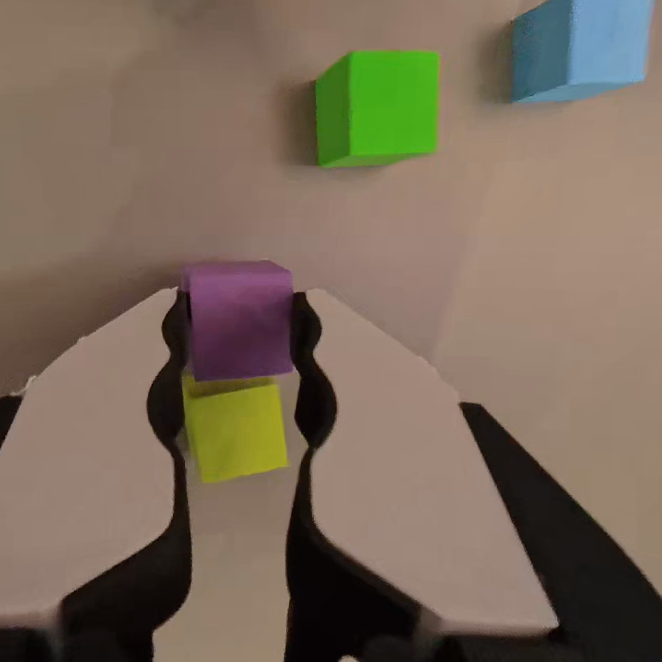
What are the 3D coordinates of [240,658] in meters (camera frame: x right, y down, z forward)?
(-0.033, 0.117, 0.197)

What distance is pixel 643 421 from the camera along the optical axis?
243 millimetres

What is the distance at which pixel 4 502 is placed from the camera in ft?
0.224

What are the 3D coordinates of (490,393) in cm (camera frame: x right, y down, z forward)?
(5.4, 2.3, 21.6)

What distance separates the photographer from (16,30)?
14.1 centimetres

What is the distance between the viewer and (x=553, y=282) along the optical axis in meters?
0.217

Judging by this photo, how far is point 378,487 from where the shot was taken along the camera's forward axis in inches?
3.14

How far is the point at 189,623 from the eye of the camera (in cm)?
18.8

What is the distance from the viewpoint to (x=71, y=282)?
15.6 cm

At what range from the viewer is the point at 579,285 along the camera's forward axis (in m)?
0.221

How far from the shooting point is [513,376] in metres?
0.218
